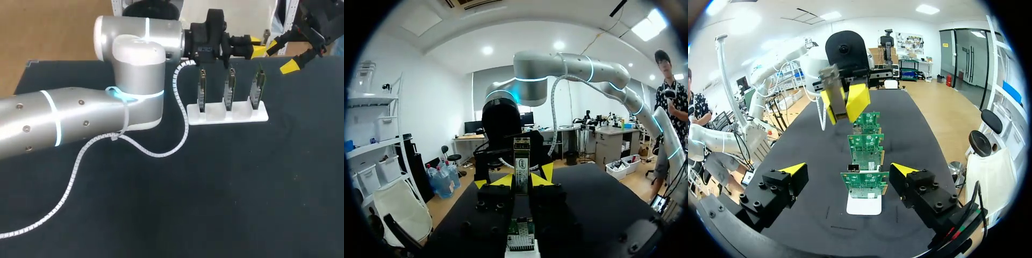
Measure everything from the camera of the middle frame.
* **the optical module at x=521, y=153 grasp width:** 1.5 cm
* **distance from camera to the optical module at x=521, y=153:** 11.7 cm
